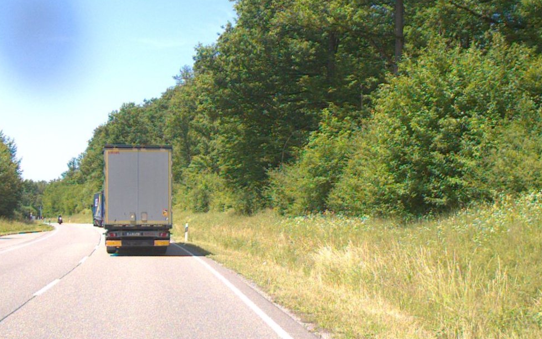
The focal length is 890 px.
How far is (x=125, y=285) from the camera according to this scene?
62.1 ft

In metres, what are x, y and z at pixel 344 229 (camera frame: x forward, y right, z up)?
(33.69, 2.73, -2.15)

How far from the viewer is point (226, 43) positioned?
68486 mm

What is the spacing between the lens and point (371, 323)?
1269cm

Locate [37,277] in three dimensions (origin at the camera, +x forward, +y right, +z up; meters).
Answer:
(21.27, -5.68, -2.50)

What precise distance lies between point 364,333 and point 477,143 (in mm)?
17847

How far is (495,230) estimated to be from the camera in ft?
66.0

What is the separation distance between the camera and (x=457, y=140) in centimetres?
2767

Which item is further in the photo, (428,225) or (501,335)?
(428,225)

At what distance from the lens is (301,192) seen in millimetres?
50783

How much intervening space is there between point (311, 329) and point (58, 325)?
11.4ft

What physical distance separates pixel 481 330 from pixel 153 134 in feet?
71.9

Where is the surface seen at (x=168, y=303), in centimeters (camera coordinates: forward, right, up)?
(1514, -176, -220)

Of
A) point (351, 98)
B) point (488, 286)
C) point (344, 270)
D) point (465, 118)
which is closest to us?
point (488, 286)

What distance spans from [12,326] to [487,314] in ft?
21.8

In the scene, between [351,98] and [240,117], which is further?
[240,117]

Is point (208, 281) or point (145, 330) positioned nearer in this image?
point (145, 330)

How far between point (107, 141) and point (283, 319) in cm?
2007

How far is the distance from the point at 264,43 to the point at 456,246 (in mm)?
47976

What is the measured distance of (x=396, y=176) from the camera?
2950cm

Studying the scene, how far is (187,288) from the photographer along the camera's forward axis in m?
18.4

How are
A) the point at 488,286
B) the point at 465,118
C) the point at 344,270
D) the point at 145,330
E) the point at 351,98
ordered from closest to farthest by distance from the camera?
1. the point at 145,330
2. the point at 488,286
3. the point at 344,270
4. the point at 465,118
5. the point at 351,98

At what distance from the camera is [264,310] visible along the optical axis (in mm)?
14337
